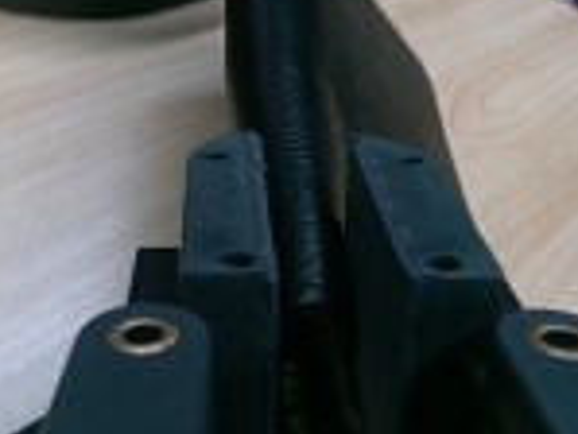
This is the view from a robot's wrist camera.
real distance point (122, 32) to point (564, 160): 0.157 m
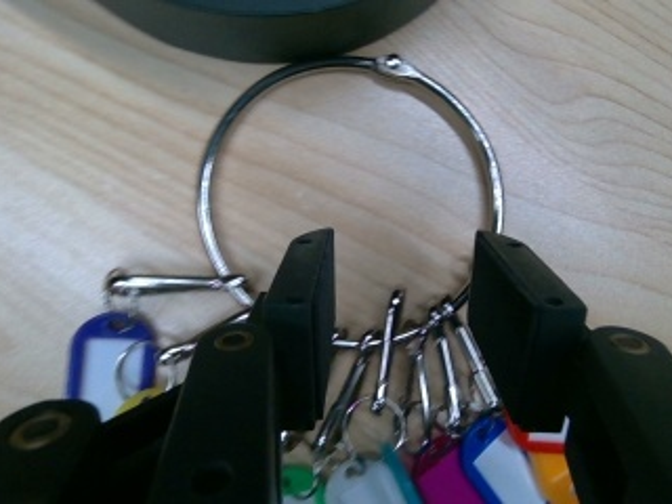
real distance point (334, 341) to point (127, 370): 0.058 m
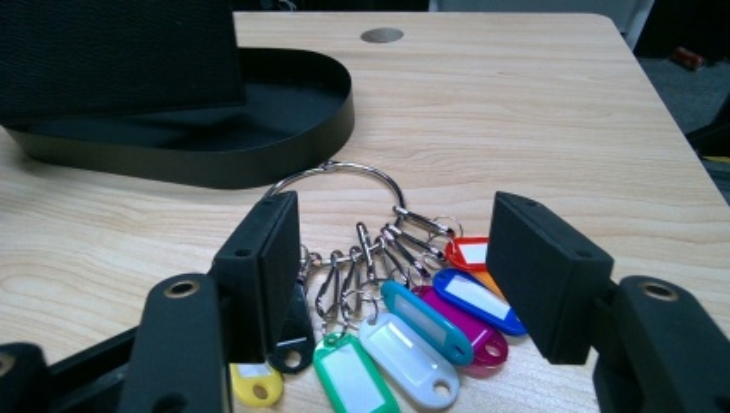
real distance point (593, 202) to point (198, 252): 0.225 m
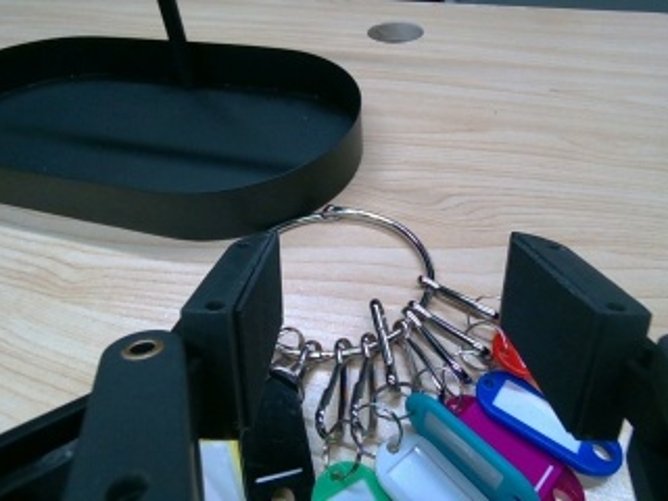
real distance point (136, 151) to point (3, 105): 0.140 m
